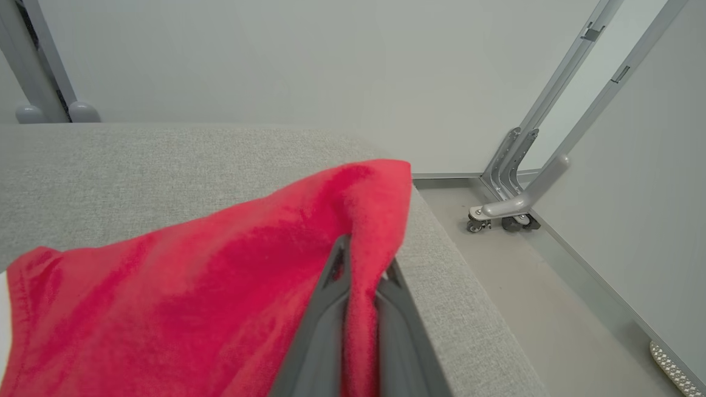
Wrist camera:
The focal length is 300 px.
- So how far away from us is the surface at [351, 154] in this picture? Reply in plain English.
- Roughly 321 mm from the viewpoint.
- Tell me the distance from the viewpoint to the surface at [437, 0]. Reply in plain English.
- About 501 mm.
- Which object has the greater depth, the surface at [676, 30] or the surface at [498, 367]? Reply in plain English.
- I'd go with the surface at [676, 30].
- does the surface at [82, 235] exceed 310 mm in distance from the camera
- Nope.
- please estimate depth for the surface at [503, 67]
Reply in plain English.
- I'd estimate 634 mm.
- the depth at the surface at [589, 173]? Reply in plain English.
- Looks like 598 mm.
